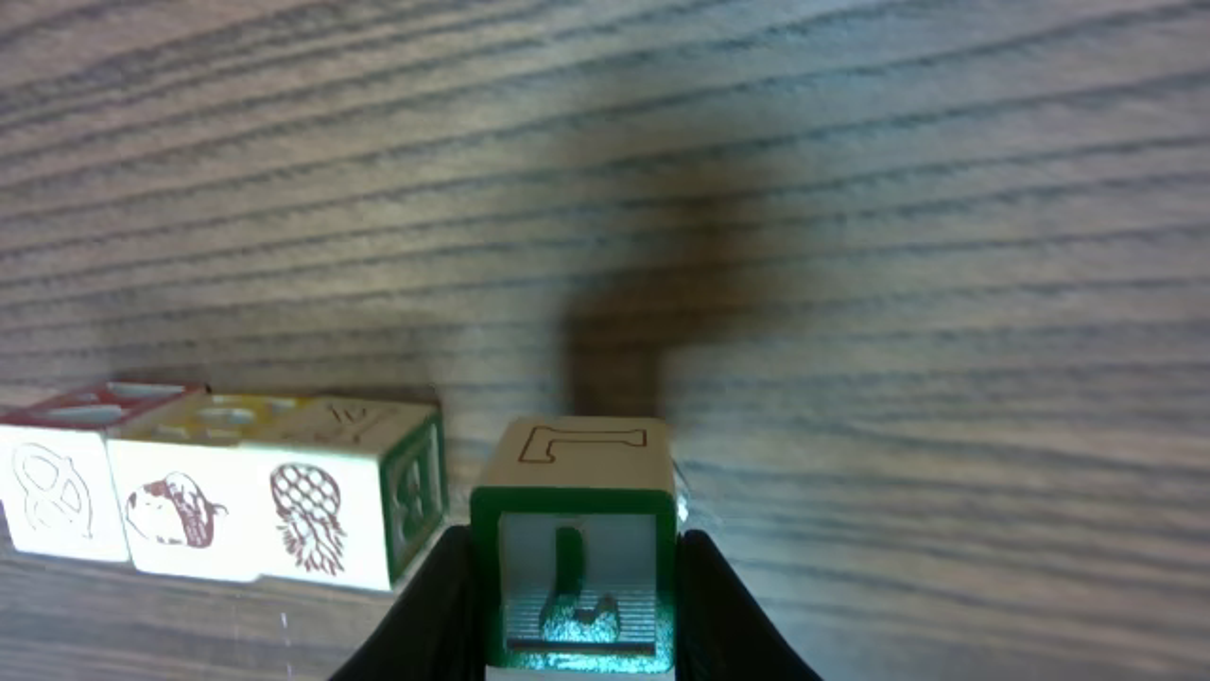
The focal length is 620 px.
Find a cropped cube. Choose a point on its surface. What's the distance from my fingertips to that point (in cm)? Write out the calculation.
Where the fingertips would meet: pixel (597, 563), depth ≈ 9.5 cm
Cropped cube: pixel (573, 498), depth ≈ 7.9 cm
Forward = object depth − fingertip depth = 7.9 − 9.5 = -1.6 cm
Right of the fingertips ≈ -0.3 cm
Down from the fingertips ≈ -1.4 cm
Total distance = √(forward² + right² + down²) = √((-1.6)² + (-0.3)² + (-1.4)²) = 2.1 cm
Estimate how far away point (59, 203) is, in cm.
14.5
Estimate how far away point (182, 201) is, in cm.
14.0
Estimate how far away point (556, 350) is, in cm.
13.5
